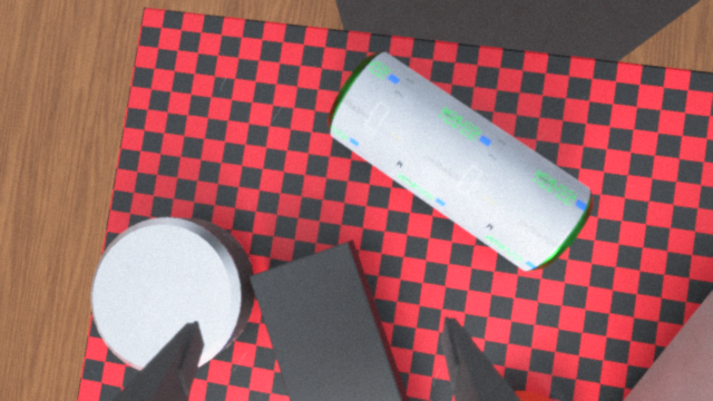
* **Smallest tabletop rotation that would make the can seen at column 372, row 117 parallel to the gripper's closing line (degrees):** 36
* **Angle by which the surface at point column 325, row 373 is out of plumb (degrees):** 90
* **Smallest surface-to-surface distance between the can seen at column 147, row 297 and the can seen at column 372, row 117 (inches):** 3.3
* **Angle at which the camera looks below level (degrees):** 84
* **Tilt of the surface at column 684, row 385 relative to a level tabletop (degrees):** 90
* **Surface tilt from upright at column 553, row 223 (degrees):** 84
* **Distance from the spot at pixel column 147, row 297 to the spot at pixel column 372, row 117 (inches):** 6.0
